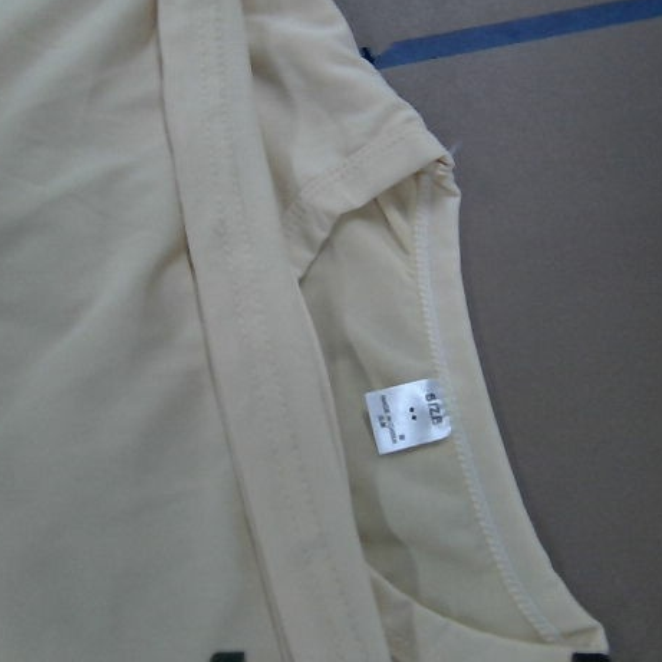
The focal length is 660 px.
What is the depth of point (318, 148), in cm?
24.6
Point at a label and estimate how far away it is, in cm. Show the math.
Location: (409, 417)
Edge pixels: (372, 424), (445, 406)
Span in pixels = sqrt((445 - 372)^2 + (424 - 406)^2) = 75 px
True span: about 2.5 cm
Distance = focal length * true span / span in pixels = 660 * 2.5 / 75 = 22.0 cm
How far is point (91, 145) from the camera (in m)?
0.25
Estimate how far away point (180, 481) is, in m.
0.22
